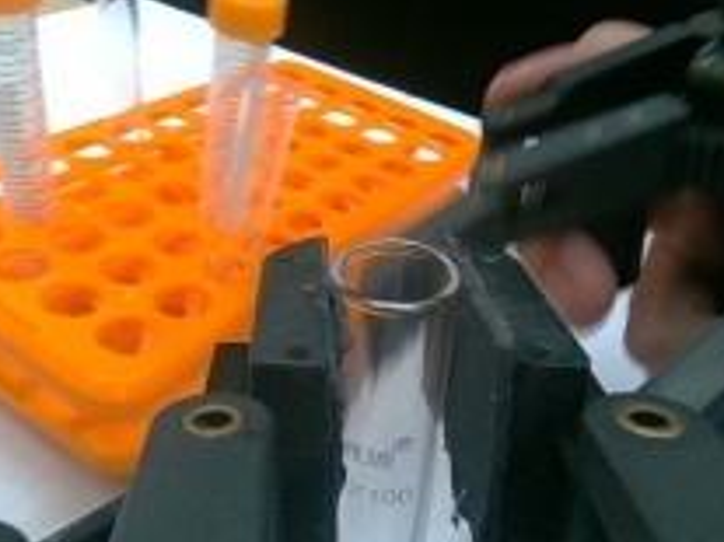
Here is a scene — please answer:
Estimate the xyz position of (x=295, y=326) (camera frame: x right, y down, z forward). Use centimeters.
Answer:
(-0.8, 0.6, 8.5)

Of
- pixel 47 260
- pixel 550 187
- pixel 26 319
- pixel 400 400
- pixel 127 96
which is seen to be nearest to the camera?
pixel 400 400

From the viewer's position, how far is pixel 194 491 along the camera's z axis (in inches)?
2.46

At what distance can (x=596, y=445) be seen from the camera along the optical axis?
0.072 metres

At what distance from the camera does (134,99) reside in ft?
0.952

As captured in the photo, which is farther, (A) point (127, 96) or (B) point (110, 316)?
(A) point (127, 96)

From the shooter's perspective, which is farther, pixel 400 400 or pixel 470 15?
pixel 470 15

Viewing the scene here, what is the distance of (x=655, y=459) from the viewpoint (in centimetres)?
7.0

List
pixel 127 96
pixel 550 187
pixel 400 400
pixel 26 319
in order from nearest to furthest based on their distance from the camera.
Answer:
pixel 400 400, pixel 550 187, pixel 26 319, pixel 127 96

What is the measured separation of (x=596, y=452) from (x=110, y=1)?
0.803ft

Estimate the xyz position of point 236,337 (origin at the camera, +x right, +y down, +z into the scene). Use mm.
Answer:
(-37, 20, 222)

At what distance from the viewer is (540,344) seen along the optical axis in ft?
0.272

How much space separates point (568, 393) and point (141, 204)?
0.211 metres

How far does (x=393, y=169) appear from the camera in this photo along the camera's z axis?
0.332 m

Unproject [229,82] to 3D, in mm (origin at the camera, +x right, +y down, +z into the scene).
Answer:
(-39, -55, 223)

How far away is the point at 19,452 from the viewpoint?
224 mm

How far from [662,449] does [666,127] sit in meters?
0.117

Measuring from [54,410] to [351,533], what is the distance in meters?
0.142

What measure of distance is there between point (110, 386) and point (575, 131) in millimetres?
128

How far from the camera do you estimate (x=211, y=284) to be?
0.763ft

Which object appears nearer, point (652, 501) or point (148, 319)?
point (652, 501)

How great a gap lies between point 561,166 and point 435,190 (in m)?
0.157

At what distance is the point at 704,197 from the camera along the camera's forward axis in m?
0.186
